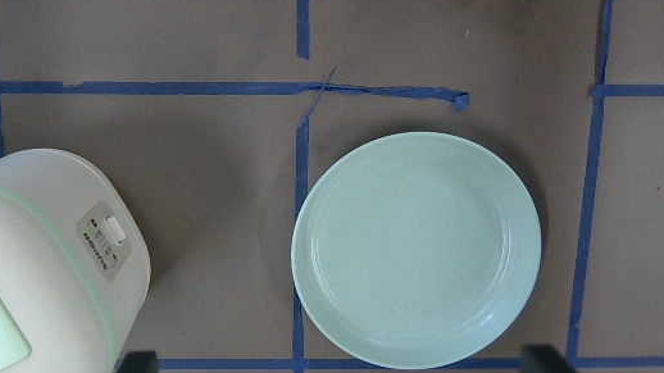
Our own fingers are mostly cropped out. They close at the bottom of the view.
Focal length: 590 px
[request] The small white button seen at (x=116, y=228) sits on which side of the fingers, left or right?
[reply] left
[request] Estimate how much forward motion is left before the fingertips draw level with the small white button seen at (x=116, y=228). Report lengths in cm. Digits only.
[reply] 25.1
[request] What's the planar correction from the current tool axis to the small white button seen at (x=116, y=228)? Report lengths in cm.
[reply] 13.5 left / 2.2 down
